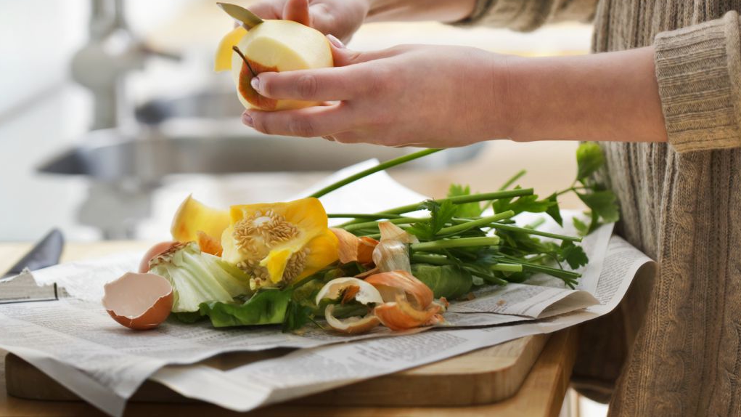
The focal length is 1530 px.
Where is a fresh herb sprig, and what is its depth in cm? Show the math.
Position in the image: (494, 232)
Edge pixels: (344, 227), (618, 212)
Span in pixels = sqrt((618 - 344)**2 + (227 - 212)**2) = 274 px
Actual span ~ 20.0 cm
Distance from the camera = focal length * actual span / span in pixels = 1530 * 20.0 / 274 = 111.7 cm
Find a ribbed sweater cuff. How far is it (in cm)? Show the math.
Position in the image: (703, 86)
Edge pixels: (697, 25), (711, 150)
Span in pixels = sqrt((711 - 697)**2 + (150 - 25)**2) = 126 px
Actual span ~ 8.1 cm
Distance from the camera = focal length * actual span / span in pixels = 1530 * 8.1 / 126 = 98.4 cm
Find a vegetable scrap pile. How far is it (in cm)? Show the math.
Position in the image: (356, 256)
Edge pixels: (108, 290), (617, 216)
Span in pixels = sqrt((617 - 108)**2 + (290 - 216)**2) = 514 px
Actual span ~ 35.6 cm
Distance from the camera = focal length * actual span / span in pixels = 1530 * 35.6 / 514 = 106.0 cm
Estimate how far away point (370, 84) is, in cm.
99.5
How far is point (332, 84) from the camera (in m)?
0.992
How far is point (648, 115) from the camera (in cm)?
100.6
